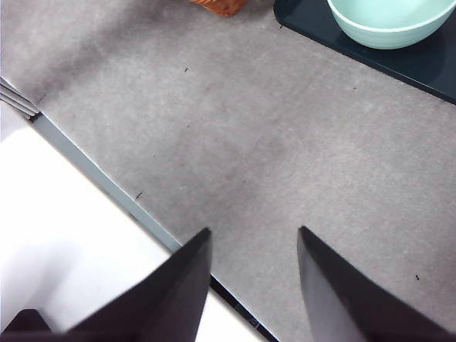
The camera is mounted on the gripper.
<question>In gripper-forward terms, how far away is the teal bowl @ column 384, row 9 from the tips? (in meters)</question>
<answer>0.291 m.</answer>
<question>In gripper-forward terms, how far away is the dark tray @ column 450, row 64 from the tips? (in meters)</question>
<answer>0.231 m.</answer>
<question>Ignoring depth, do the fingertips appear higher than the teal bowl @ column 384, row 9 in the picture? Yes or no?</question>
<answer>No.</answer>
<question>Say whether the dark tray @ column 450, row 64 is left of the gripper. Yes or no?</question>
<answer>No.</answer>
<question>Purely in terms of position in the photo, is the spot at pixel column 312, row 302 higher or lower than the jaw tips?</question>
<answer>Lower.</answer>
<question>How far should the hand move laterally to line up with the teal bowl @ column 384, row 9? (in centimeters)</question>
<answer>Right by 13.7 cm.</answer>
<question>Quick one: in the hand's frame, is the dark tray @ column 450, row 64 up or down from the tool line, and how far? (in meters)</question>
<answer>Up by 0.033 m.</answer>
